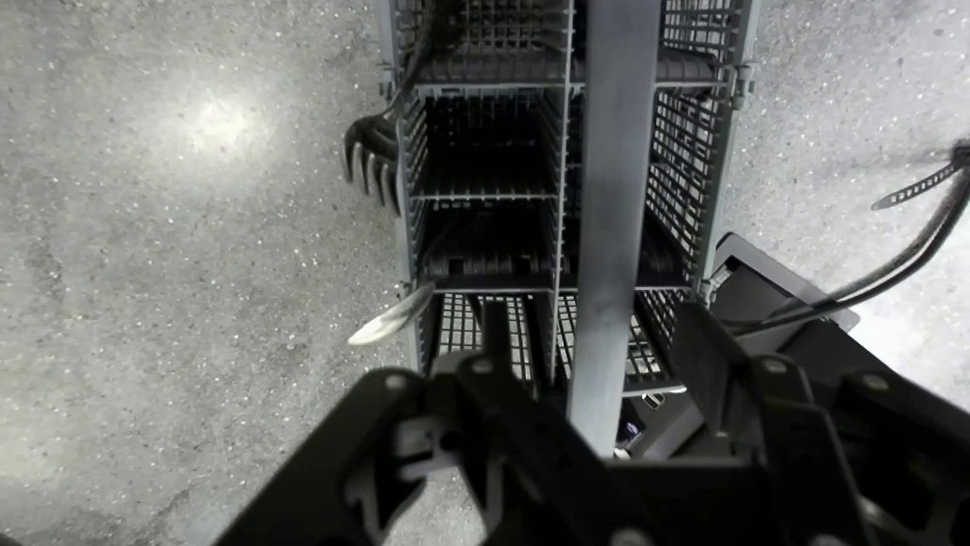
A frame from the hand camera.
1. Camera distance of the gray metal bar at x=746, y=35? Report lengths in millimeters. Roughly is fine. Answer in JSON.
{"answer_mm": 212}
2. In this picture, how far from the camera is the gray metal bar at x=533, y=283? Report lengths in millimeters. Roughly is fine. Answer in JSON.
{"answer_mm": 279}
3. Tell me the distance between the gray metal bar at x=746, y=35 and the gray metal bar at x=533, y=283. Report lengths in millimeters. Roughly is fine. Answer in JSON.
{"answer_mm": 139}
